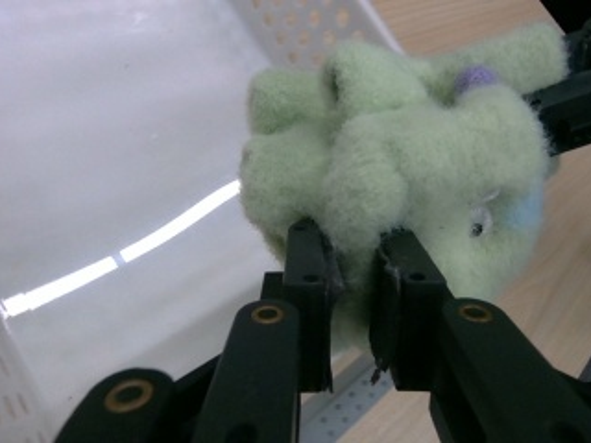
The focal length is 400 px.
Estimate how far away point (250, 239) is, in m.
0.220
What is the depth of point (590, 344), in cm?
30.1
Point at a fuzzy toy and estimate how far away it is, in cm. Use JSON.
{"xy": [403, 157], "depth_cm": 8.4}
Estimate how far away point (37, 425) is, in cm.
15.3
